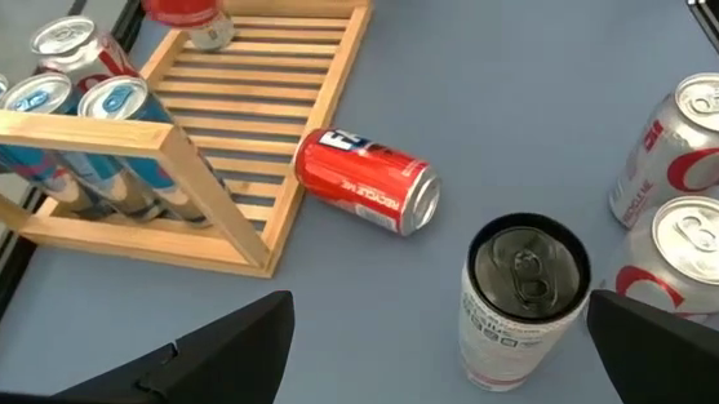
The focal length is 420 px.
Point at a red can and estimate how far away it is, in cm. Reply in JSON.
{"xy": [369, 182], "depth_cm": 34.4}
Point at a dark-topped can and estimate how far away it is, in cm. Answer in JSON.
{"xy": [524, 300], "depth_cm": 18.6}
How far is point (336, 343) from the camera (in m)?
0.34
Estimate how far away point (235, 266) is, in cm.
35.7
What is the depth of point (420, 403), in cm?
31.0
